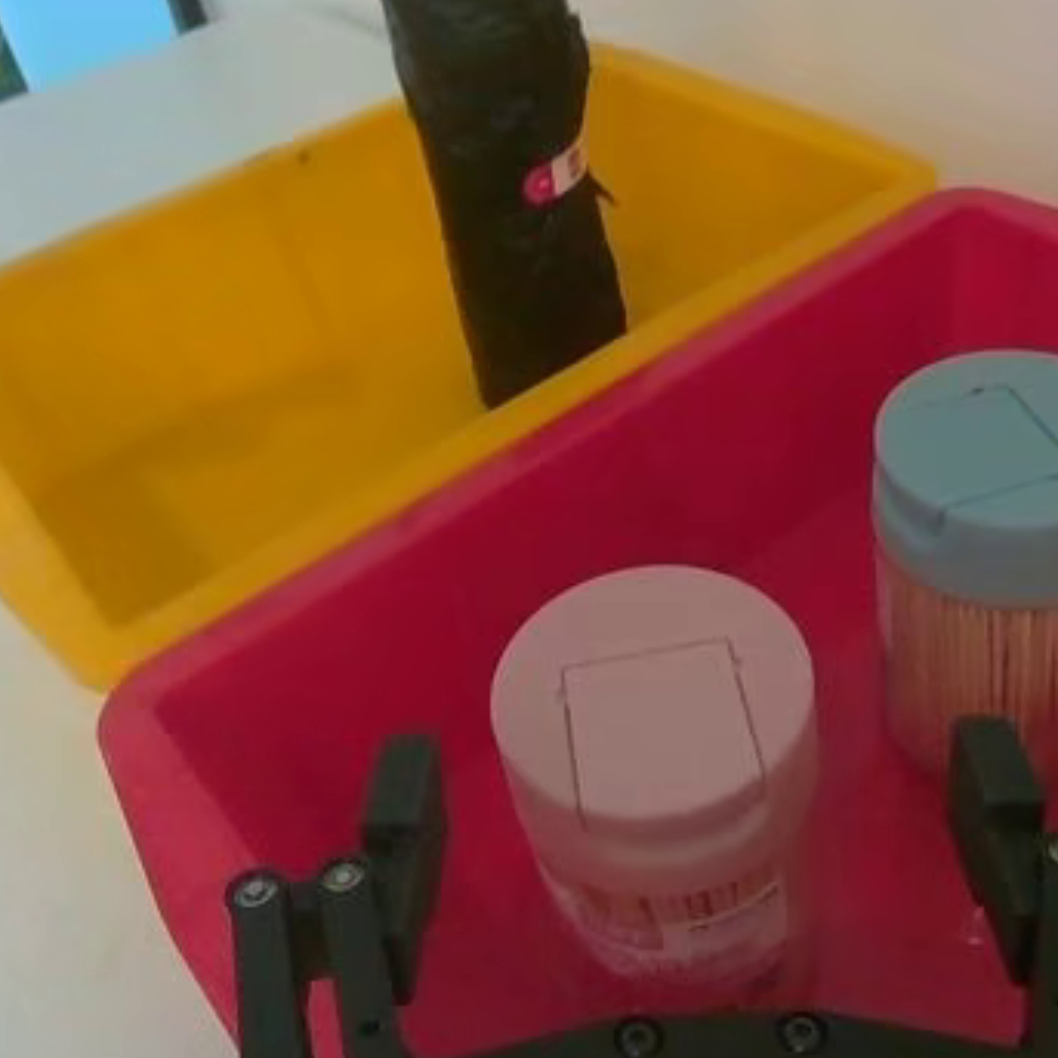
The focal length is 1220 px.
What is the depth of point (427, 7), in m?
0.282
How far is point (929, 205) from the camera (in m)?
0.306
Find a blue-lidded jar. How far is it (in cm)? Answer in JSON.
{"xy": [1013, 553], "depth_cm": 20.5}
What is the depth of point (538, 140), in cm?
31.1
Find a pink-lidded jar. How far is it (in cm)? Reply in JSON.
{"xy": [658, 763], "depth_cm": 17.4}
